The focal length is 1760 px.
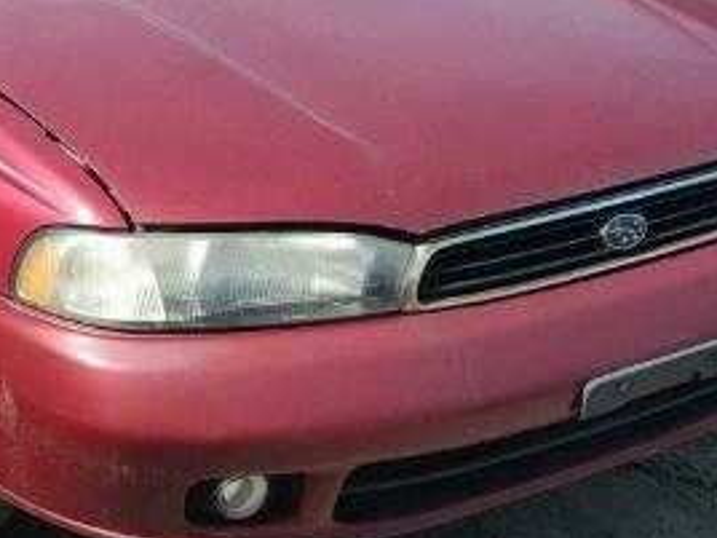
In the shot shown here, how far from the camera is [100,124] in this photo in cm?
271

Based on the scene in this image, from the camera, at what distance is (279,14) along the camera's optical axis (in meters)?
3.13

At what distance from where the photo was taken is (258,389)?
8.43 ft

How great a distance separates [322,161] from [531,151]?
1.13 ft

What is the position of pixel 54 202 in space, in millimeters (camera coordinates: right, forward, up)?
(-449, 2590, 97)

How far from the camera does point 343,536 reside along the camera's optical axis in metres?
2.80

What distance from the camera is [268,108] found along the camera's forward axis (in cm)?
281

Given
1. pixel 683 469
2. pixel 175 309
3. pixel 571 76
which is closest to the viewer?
pixel 175 309

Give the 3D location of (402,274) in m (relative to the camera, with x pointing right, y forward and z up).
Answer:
(0.06, 2.65, -0.01)

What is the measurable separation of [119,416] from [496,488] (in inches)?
26.2

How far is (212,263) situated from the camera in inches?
102

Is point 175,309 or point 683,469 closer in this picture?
point 175,309

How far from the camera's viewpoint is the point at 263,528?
2767mm

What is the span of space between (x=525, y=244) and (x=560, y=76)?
0.39 metres

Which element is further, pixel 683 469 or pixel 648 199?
pixel 683 469

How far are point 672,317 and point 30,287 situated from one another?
1012 millimetres

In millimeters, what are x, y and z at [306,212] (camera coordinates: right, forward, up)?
(-77, 2631, 83)

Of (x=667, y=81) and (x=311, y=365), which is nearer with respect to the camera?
(x=311, y=365)

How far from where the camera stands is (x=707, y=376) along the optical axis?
300 centimetres

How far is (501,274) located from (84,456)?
2.27 feet

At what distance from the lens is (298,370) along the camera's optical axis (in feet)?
8.50

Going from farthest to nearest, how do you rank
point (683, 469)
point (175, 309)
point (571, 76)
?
1. point (683, 469)
2. point (571, 76)
3. point (175, 309)

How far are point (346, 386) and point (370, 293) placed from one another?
146 millimetres
